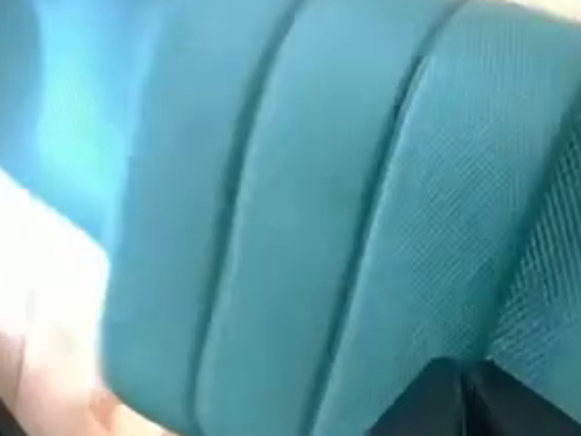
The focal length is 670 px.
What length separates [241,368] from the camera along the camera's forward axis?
13.0 cm

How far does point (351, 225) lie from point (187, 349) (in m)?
0.044

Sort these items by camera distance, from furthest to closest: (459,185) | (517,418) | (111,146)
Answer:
(111,146), (459,185), (517,418)

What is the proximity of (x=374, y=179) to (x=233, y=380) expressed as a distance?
0.049m

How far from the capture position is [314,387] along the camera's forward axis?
12.2 cm

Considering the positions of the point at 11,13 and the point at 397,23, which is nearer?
the point at 397,23

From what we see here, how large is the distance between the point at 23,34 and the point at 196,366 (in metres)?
0.135

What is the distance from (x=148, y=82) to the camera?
0.445 ft

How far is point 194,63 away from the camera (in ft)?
0.429

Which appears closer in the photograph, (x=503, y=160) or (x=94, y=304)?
(x=503, y=160)

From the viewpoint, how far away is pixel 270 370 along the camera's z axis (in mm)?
127

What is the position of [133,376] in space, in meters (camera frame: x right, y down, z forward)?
(-0.032, 0.033, 0.143)

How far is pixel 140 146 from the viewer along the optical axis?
137 millimetres

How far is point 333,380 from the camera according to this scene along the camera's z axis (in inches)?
4.70

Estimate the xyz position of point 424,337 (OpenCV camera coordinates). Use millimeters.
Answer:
(23, 20, 110)

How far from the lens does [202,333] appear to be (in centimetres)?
13.5

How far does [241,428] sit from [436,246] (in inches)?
2.14

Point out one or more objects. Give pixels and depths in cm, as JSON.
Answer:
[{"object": "ribbed strap", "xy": [351, 202], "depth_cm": 11.6}]
